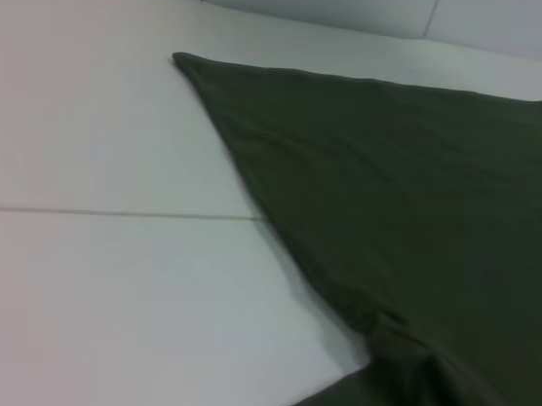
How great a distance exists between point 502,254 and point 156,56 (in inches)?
14.65

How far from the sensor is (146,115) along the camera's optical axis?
462 mm

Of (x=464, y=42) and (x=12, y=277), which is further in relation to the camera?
(x=464, y=42)

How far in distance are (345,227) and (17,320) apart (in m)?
0.204

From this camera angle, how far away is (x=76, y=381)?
0.756 feet

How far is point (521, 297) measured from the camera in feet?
1.179

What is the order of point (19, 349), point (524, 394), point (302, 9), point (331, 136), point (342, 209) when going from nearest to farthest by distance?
point (19, 349) < point (524, 394) < point (342, 209) < point (331, 136) < point (302, 9)

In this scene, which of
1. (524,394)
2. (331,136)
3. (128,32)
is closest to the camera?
(524,394)

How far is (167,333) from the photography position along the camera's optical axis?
0.868 ft

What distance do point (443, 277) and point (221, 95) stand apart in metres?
0.268

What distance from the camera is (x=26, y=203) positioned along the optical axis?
1.066 feet

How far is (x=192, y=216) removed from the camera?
13.97 inches

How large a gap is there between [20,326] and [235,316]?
0.309ft

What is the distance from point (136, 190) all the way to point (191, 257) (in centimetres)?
7.0

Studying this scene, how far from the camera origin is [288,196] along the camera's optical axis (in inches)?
15.69

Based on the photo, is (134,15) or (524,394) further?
(134,15)

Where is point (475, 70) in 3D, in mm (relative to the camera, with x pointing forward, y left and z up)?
(879, -298, 194)

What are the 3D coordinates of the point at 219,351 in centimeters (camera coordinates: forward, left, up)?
(26.2, 2.3, -6.6)

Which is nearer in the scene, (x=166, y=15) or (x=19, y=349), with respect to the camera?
(x=19, y=349)

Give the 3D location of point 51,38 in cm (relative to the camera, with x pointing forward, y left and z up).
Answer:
(55.7, 20.3, 15.3)

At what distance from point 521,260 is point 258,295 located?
7.83 inches

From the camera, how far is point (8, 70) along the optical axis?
0.471 metres

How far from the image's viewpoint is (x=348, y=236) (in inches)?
14.62
